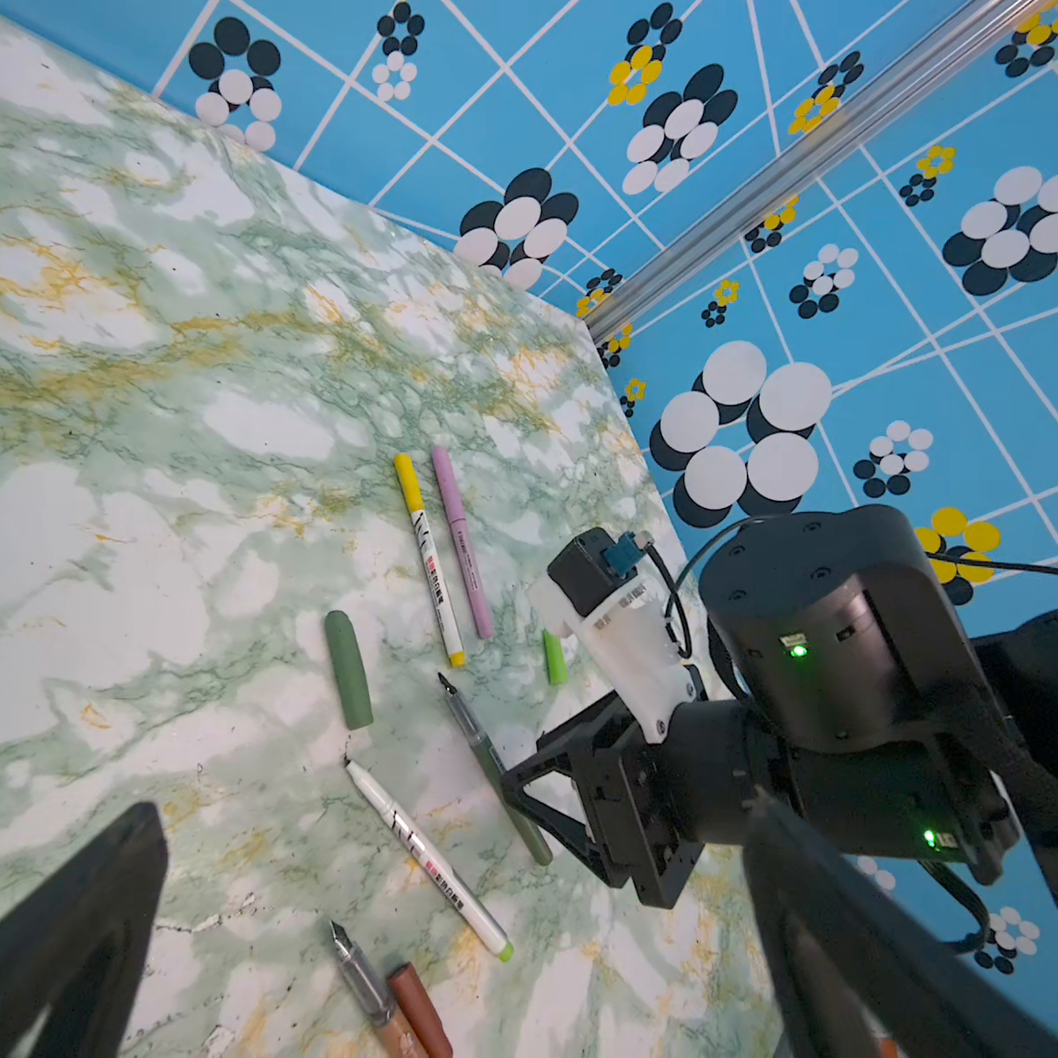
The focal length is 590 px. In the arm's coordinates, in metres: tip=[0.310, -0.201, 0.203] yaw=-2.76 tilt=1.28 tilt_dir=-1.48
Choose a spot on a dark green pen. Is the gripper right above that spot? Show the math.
Dark green pen: at (482, 747)
Where the gripper would land: (67, 938)
Error right in the picture ≈ 0.192 m
Error up in the picture ≈ 0.097 m
Picture right, in the arm's axes = (cos(yaw), sin(yaw)) = (cos(-2.76), sin(-2.76)) = (-0.928, -0.372)
Picture up, in the arm's axes = (-sin(yaw), cos(yaw)) = (0.372, -0.928)
Move = error right × picture right + error up × picture up = 0.192 × (-0.928, -0.372) + 0.097 × (0.372, -0.928) = (-0.142, -0.161) m
Goal = tip + move = (0.310, -0.201) + (-0.142, -0.161) = (0.168, -0.362) m
Distance to move = √((-0.142)² + (-0.161)²) = 0.215 m
Lined up (within 0.02 m)? 0.215 ≥ 0.02, so no
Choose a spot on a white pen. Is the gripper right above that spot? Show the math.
White pen: at (418, 843)
Where the gripper would land: (67, 938)
Error right in the picture ≈ 0.144 m
Error up in the picture ≈ 0.042 m
Picture right, in the arm's axes = (cos(yaw), sin(yaw)) = (cos(-2.76), sin(-2.76)) = (-0.928, -0.372)
Picture up, in the arm's axes = (-sin(yaw), cos(yaw)) = (0.372, -0.928)
Move = error right × picture right + error up × picture up = 0.144 × (-0.928, -0.372) + 0.042 × (0.372, -0.928) = (-0.118, -0.093) m
Goal = tip + move = (0.310, -0.201) + (-0.118, -0.093) = (0.192, -0.294) m
Distance to move = √((-0.118)² + (-0.093)²) = 0.150 m
Lined up (within 0.02 m)? 0.150 ≥ 0.02, so no
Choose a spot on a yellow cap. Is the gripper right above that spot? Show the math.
Yellow cap: at (406, 468)
Where the gripper would land: (67, 938)
Error right in the picture ≈ 0.118 m
Error up in the picture ≈ 0.256 m
Picture right, in the arm's axes = (cos(yaw), sin(yaw)) = (cos(-2.76), sin(-2.76)) = (-0.928, -0.372)
Picture up, in the arm's axes = (-sin(yaw), cos(yaw)) = (0.372, -0.928)
Move = error right × picture right + error up × picture up = 0.118 × (-0.928, -0.372) + 0.256 × (0.372, -0.928) = (-0.014, -0.281) m
Goal = tip + move = (0.310, -0.201) + (-0.014, -0.281) = (0.296, -0.482) m
Distance to move = √((-0.014)² + (-0.281)²) = 0.281 m
Lined up (within 0.02 m)? 0.281 ≥ 0.02, so no
